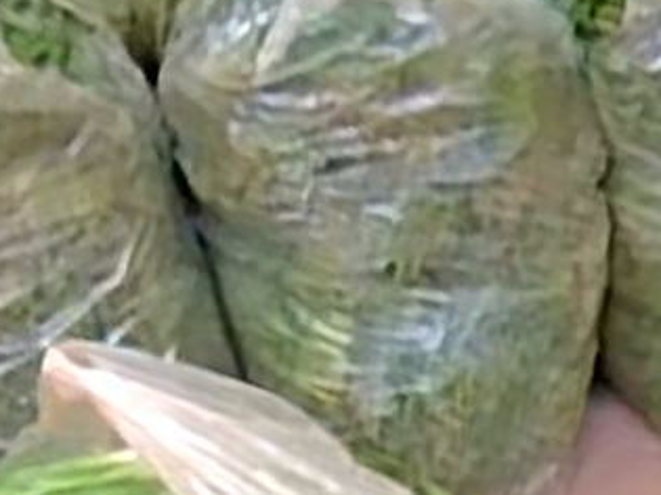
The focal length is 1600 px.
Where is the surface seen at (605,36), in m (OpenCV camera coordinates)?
(0.236, -0.180, 1.375)

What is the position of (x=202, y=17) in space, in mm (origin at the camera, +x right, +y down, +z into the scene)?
(-120, -218, 1572)

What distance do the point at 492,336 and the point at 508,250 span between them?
79 millimetres

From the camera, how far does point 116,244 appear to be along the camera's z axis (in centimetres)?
136.4

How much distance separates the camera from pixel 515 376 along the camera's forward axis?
4.639 feet

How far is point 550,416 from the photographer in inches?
56.94

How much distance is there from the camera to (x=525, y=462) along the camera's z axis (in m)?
1.439

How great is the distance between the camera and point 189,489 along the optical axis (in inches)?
21.76

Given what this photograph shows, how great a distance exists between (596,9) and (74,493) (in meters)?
0.834

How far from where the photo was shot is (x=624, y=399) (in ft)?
5.095

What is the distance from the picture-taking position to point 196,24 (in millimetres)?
1571

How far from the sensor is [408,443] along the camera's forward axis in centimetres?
139.2

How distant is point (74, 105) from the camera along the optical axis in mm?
1360

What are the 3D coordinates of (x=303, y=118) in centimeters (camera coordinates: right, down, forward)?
(-2.1, -10.6, 135.4)
